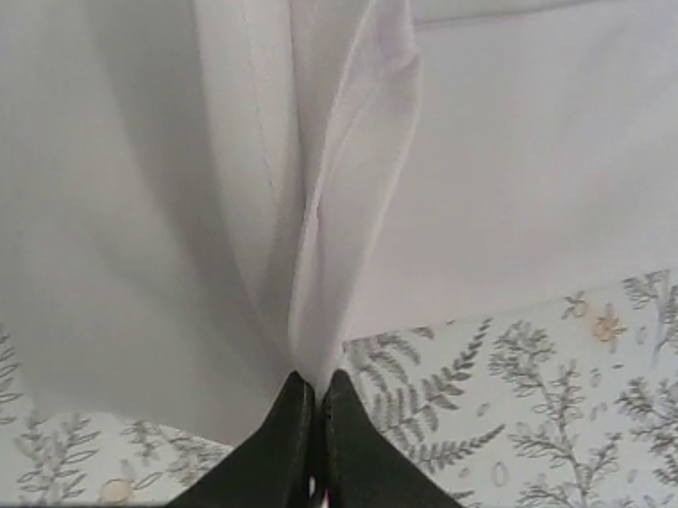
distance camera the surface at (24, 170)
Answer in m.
0.187
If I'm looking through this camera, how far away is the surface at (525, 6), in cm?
22.0
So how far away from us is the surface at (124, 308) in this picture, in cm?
19.7
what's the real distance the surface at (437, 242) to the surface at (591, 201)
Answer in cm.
5.7
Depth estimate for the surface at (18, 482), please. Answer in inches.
8.4
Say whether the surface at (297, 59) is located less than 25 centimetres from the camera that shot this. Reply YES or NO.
YES
